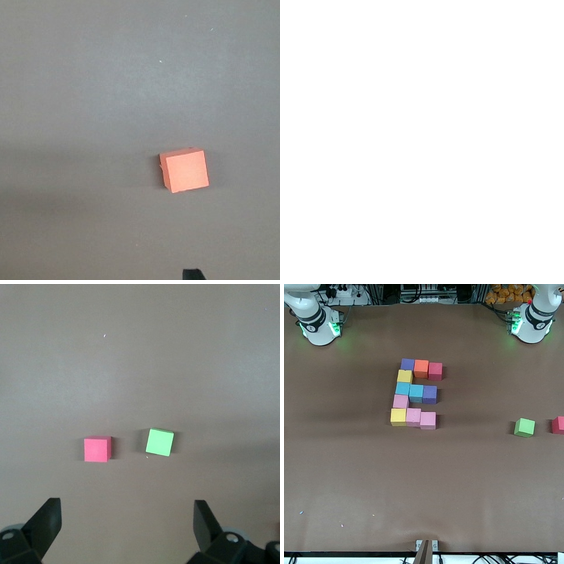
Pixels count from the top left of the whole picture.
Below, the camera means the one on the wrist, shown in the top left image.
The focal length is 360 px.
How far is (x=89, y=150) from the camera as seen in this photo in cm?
61.4

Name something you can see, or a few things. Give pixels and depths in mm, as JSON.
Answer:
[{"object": "desk", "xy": [83, 62], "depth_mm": 599}, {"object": "orange block", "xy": [186, 169], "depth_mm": 574}]

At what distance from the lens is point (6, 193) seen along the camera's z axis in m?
0.603

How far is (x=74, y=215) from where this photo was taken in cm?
62.1

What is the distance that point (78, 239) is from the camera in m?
0.625

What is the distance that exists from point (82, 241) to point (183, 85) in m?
0.327

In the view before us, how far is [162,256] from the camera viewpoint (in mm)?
645

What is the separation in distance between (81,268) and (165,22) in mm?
458

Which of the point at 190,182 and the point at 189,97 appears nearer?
the point at 190,182

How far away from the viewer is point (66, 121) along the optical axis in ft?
1.982

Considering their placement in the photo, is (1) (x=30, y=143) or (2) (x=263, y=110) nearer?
(1) (x=30, y=143)

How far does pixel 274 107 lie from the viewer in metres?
0.642

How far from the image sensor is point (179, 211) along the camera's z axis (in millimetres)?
641

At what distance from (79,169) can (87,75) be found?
0.164 m

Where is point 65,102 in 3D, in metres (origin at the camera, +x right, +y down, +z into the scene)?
(-0.129, -0.064, 0.601)

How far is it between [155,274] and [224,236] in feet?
0.472

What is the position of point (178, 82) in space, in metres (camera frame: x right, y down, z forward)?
(0.065, -0.100, 0.620)

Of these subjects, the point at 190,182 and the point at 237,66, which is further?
the point at 237,66
